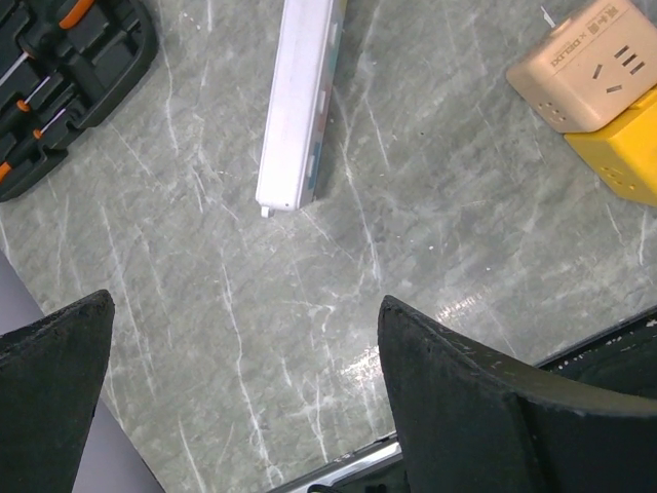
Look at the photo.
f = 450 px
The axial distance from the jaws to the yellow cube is 12.0 cm.
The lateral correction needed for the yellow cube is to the right.
